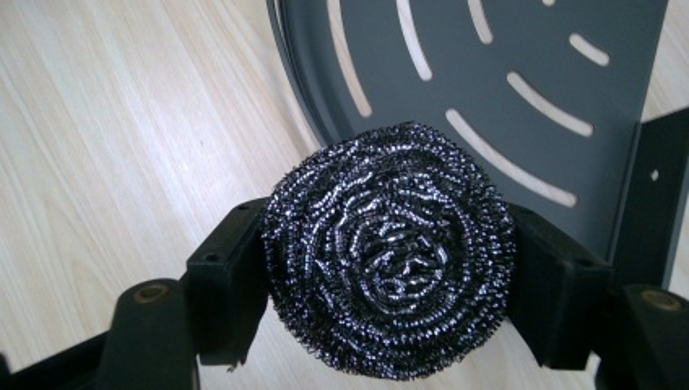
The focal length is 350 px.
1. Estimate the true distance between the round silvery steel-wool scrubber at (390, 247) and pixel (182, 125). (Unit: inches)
7.2 in.
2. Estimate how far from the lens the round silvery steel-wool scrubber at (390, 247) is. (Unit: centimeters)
7.4 cm.
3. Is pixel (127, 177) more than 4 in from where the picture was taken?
Yes.
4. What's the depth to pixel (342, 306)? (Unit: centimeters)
7.6 cm.
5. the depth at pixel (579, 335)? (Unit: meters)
0.068 m.
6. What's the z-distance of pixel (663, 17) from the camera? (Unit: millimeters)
196 mm.
